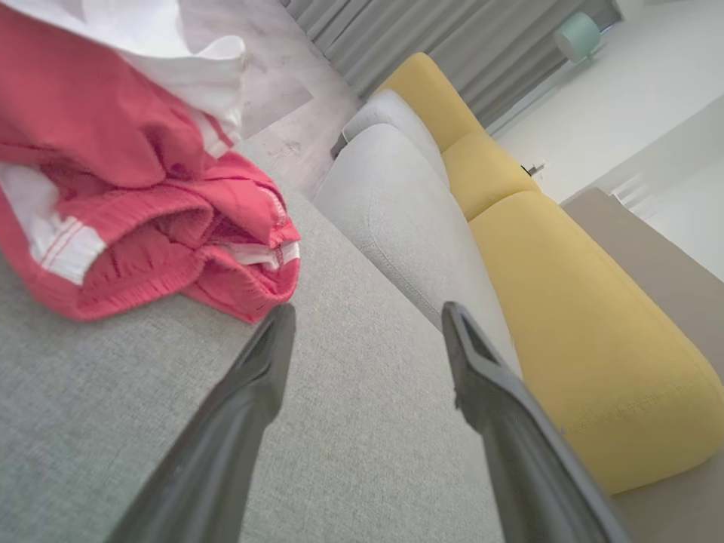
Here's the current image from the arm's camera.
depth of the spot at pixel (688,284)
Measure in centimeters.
~108.5 cm

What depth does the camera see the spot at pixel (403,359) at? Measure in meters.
~0.336 m

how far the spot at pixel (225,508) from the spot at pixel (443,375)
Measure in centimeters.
~34.9 cm

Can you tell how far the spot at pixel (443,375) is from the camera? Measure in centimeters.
~38.3 cm

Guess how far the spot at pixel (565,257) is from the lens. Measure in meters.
~1.096 m

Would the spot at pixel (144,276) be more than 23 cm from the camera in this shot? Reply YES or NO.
NO

